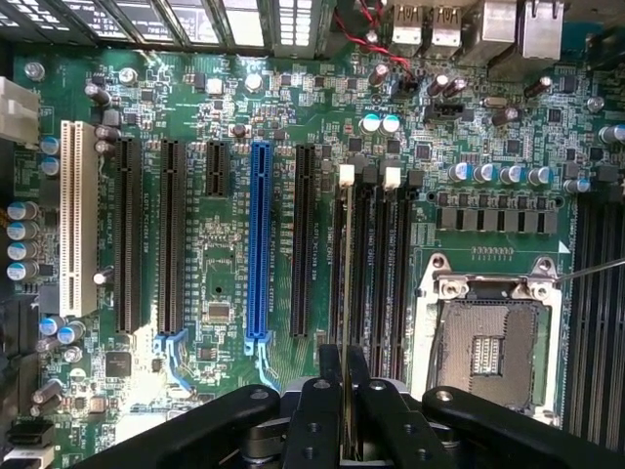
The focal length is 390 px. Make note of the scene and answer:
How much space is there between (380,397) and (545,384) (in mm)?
143

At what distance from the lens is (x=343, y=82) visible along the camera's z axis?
0.185 metres

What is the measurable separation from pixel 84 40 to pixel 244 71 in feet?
0.237

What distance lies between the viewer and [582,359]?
0.198 m

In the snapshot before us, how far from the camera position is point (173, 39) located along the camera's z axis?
0.171m

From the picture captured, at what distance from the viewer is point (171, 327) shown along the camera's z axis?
6.97 inches

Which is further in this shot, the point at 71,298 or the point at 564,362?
the point at 564,362

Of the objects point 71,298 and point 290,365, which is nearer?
point 71,298

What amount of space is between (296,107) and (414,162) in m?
0.063

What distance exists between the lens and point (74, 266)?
6.57 inches

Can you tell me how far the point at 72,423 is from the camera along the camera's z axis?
7.26 inches

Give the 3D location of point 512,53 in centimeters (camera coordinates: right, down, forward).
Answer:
(8.7, -8.1, 16.5)

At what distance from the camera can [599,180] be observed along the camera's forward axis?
190 millimetres

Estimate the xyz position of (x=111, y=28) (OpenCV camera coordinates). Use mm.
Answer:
(-86, -90, 163)

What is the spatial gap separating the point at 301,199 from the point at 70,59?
12.5 cm

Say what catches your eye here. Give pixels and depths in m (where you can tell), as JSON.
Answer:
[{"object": "empty processor socket", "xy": [489, 338], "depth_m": 0.193}, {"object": "ram", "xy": [346, 320]}]

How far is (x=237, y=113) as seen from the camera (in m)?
0.183
